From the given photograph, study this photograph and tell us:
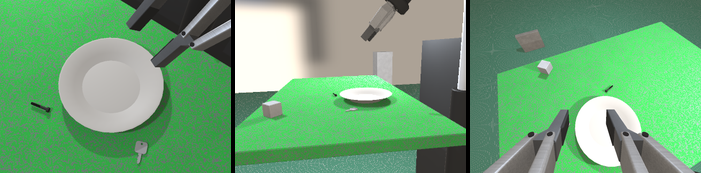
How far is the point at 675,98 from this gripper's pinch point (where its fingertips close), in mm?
395

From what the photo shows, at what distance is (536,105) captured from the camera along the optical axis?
14.36 inches

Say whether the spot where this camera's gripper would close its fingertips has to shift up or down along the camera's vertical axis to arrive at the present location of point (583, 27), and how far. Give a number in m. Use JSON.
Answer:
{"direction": "up", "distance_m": 1.269}

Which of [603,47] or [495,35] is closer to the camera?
[603,47]

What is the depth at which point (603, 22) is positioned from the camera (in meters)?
2.196

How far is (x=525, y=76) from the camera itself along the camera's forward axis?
428mm

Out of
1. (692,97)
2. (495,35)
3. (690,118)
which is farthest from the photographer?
(495,35)

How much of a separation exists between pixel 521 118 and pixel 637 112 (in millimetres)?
389

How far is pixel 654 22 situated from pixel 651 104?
2587mm

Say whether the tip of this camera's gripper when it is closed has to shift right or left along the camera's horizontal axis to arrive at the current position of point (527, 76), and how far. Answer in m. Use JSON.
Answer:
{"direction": "left", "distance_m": 0.242}

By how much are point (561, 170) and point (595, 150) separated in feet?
0.331

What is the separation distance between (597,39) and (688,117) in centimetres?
187.7

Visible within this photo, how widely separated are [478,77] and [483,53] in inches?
21.39

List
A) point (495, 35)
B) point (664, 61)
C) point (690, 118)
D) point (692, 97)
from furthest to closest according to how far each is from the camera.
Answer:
point (495, 35) → point (664, 61) → point (692, 97) → point (690, 118)

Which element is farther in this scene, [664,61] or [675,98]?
[664,61]

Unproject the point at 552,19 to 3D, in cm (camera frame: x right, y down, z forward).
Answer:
(-74.2, -148.0, 229.0)

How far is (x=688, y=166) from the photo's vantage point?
27.4 cm

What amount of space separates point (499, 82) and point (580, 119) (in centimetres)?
36.4

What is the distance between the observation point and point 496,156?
1.070 meters

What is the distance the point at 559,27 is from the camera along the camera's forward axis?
7.042 ft

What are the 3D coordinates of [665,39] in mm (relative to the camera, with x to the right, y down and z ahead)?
(402, -238, 520)

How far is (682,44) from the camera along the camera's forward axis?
19.73 inches

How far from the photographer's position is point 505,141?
311mm

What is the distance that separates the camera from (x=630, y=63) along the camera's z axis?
44.9cm

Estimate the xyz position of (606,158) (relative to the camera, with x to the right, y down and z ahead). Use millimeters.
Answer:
(55, 190, 273)

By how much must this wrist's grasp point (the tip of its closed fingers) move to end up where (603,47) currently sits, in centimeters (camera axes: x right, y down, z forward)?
(8.6, -22.7, 36.9)
